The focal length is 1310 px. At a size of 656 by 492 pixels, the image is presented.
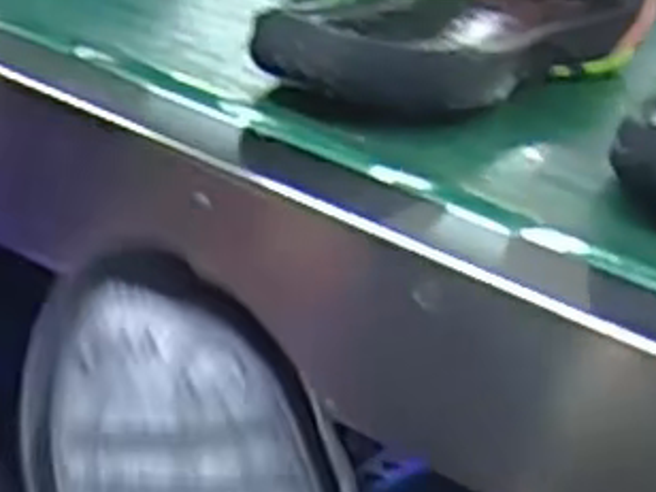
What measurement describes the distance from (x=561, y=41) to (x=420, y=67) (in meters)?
0.137

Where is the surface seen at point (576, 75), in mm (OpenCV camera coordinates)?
(119, -81, 631)

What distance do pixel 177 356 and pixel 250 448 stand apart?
0.037 meters

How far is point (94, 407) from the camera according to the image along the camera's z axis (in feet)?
1.302

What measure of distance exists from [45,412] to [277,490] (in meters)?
0.073

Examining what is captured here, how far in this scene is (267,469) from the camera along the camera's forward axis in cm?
39.9

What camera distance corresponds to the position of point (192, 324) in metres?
0.415

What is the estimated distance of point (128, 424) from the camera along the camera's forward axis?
39.7 cm

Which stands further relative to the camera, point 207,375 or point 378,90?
point 378,90

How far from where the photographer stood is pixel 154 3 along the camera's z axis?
824 mm

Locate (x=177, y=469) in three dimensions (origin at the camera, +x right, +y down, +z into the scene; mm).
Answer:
(-45, 67, 393)

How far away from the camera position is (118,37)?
0.810m

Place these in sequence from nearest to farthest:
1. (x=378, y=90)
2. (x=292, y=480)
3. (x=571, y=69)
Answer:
(x=292, y=480) < (x=378, y=90) < (x=571, y=69)

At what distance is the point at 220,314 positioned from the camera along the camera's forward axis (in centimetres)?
41.7

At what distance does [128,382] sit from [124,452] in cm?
2.3

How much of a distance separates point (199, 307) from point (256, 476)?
0.188 ft

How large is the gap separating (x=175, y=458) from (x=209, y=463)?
0.010 meters

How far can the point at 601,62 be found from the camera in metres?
0.637

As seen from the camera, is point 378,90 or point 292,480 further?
point 378,90

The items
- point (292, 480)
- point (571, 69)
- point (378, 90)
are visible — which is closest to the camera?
point (292, 480)

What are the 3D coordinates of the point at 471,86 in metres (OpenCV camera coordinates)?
(0.058, -0.064, 0.533)

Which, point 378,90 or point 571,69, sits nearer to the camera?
point 378,90

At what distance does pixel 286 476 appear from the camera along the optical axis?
1.305 ft
